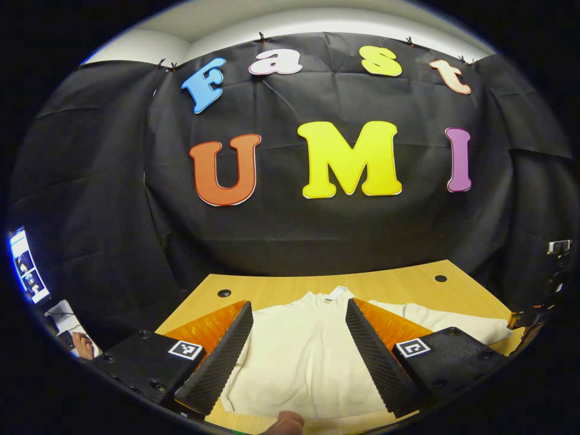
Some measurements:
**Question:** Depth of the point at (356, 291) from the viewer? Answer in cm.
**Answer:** 56.1 cm.

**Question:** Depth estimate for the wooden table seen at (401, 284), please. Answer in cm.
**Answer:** 57.3 cm.

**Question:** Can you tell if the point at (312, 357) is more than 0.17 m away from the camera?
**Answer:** Yes.

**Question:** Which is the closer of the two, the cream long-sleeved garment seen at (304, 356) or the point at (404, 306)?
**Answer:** The cream long-sleeved garment seen at (304, 356).

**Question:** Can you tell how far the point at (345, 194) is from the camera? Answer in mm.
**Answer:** 624 mm.

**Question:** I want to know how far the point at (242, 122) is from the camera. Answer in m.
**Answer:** 0.642 m.

